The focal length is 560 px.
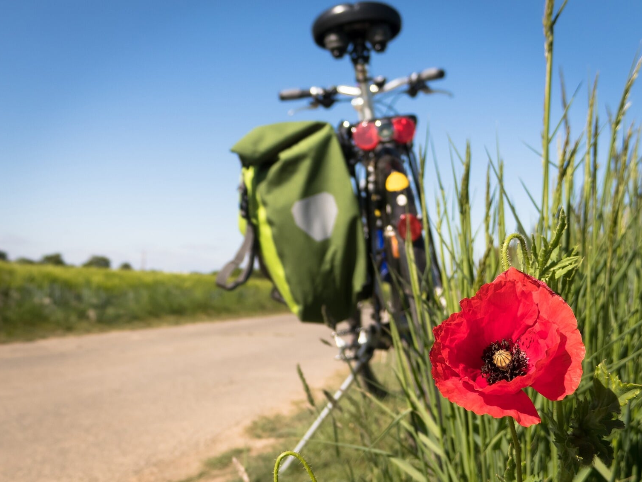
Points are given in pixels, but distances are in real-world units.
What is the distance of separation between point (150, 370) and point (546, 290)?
15.1ft

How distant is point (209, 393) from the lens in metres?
3.93

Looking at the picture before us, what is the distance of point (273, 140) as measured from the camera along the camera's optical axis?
84.3 inches

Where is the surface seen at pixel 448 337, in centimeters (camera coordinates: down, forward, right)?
(9, 49, 11)

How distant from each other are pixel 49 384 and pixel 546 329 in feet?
13.9

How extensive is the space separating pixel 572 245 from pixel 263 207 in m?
1.27

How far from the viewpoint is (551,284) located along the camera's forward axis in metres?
0.57

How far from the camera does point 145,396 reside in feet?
12.4

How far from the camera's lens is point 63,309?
7.69 m

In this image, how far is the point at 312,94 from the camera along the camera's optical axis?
10.4 ft

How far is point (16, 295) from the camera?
756 centimetres

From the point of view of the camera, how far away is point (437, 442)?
103 centimetres

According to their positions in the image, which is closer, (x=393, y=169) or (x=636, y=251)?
(x=636, y=251)

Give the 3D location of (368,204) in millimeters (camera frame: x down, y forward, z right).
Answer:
(-159, 2425, 208)

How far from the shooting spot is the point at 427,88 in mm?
3096

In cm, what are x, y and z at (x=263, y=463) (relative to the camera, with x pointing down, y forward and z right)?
(91, 228, -24)

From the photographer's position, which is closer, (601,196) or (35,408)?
(601,196)

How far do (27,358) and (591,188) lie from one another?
17.6ft

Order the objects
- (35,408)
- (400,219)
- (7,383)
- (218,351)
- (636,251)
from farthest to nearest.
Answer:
1. (218,351)
2. (7,383)
3. (35,408)
4. (400,219)
5. (636,251)

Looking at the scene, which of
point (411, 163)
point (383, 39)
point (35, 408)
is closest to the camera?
point (411, 163)

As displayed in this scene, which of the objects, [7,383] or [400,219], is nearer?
[400,219]

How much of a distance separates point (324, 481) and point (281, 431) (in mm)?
951

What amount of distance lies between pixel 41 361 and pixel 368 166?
3915mm
